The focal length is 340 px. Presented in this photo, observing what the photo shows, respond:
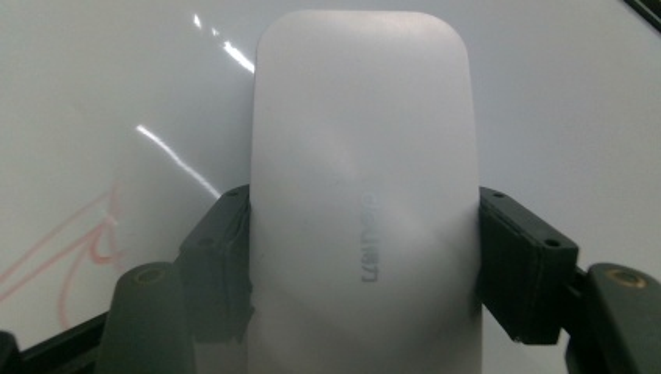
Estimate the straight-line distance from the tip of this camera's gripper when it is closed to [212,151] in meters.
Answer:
0.05

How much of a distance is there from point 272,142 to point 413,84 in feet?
0.13

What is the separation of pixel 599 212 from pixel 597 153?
23 millimetres

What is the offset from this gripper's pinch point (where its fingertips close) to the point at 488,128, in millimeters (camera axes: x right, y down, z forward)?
(54, -30, 22)

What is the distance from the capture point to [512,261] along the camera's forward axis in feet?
0.24

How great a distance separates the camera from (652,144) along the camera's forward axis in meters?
0.13

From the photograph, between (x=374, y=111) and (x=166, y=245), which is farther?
(x=166, y=245)

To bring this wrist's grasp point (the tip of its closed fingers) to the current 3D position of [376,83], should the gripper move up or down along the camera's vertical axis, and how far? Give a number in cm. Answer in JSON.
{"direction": "up", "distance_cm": 3.3}

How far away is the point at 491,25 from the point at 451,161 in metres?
0.08

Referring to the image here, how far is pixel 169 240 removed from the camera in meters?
0.11

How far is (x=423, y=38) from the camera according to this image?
0.298 ft

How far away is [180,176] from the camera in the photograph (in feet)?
0.38

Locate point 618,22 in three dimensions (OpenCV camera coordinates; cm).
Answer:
(11.0, -6.3, 12.9)

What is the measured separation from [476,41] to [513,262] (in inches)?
3.94

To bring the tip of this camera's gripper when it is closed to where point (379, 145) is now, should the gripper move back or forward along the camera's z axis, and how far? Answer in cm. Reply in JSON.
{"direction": "back", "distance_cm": 2.7}

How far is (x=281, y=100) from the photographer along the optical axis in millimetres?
86

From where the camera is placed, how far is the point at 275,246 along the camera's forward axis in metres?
0.08

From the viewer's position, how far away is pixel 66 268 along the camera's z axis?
0.357 feet

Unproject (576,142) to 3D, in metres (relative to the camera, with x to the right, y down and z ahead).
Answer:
(0.096, -0.017, 0.131)

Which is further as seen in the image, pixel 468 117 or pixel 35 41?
pixel 35 41

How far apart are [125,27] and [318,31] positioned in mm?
77

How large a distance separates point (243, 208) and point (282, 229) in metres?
0.01

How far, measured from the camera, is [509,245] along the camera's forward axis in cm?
7.5

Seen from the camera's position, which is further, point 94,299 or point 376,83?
point 94,299

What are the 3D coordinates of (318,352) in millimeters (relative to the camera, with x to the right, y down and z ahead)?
(-3, 40, 80)
